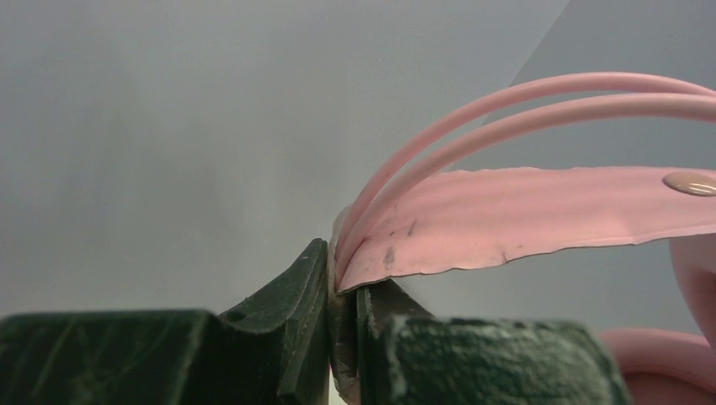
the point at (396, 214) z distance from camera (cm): 10.9
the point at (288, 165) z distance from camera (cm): 43.6
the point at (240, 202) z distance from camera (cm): 42.9
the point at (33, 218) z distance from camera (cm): 32.2
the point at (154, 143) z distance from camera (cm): 34.0
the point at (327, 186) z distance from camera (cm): 49.7
